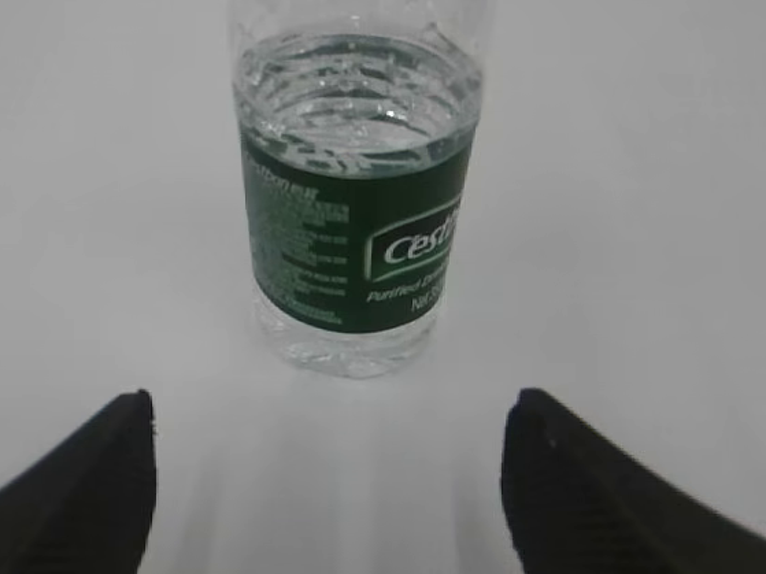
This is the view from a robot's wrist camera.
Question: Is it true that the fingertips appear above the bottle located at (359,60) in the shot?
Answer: no

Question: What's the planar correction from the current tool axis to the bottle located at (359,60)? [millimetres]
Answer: 9 to the right and 55 up

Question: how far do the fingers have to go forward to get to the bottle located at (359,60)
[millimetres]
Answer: 46

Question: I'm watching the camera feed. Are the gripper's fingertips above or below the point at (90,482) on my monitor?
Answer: above

